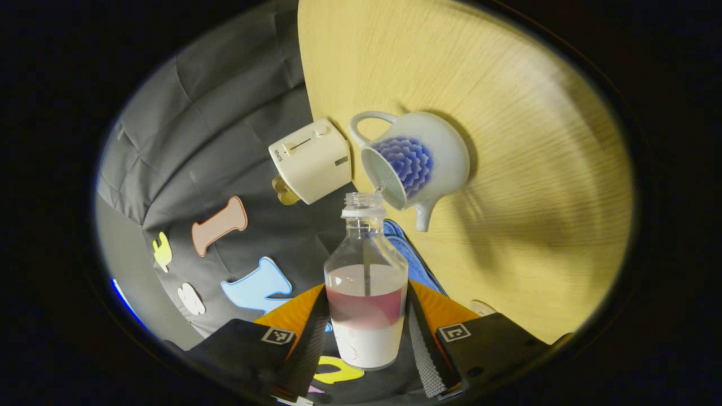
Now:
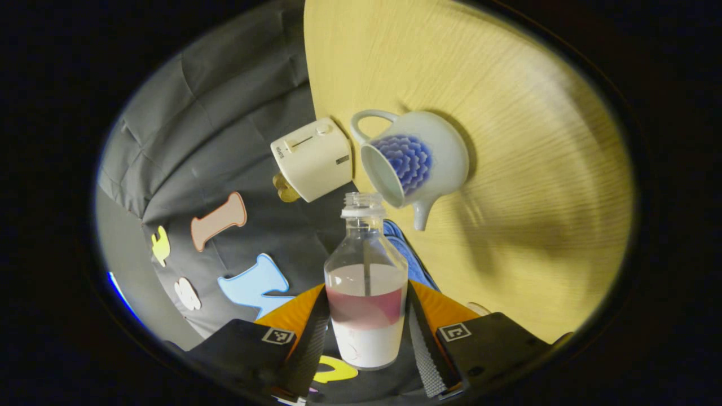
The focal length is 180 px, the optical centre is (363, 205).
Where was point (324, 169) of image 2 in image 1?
[323, 171]
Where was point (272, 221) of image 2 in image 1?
[272, 224]
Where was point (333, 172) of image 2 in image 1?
[332, 174]
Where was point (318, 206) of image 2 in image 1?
[319, 207]
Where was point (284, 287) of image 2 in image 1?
[287, 290]
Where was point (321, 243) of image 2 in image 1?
[322, 244]
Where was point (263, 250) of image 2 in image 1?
[265, 253]
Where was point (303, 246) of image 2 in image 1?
[304, 248]
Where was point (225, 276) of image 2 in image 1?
[228, 280]
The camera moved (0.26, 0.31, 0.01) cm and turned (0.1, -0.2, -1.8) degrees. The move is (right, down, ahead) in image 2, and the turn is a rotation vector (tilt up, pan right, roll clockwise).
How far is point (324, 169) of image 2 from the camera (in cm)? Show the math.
Same point in image 1: (323, 171)
Lens distortion: small
Without the rotation = (323, 171) rotated by (-0.1, 0.2, 1.8) degrees = (325, 170)
Shift in x = 325 - 324 = 1 px, too small to triangulate
Estimated depth ≈ 39.7 cm
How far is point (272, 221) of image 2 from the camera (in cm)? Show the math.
Same point in image 1: (272, 224)
Lens distortion: too large to triangulate
Estimated depth ≈ 54.1 cm
